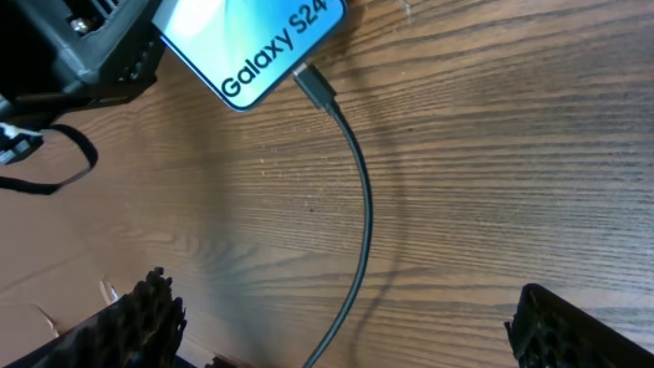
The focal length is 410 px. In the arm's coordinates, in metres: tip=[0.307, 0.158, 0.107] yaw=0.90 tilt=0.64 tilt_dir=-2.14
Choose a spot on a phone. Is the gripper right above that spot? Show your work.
Phone: at (251, 8)
Spot straight below the gripper: (512, 135)
Gap right in the image ≈ -0.113 m
Gap up in the image ≈ 0.049 m
Image right, in the arm's axes = (cos(yaw), sin(yaw)) = (cos(0.90), sin(0.90)) = (0.622, 0.783)
Image up, in the arm's axes = (-sin(yaw), cos(yaw)) = (-0.783, 0.622)
Move = gap right * image right + gap up * image up = -0.113 * (0.622, 0.783) + 0.049 * (-0.783, 0.622) = (-0.109, -0.058) m
Target = tip + move = (0.307, 0.158) + (-0.109, -0.058) = (0.198, 0.100) m
Length of the move = sqrt((-0.109)^2 + (-0.058)^2) = 0.123 m
Lined up (within 0.02 m)? 0.123 >= 0.02, so no
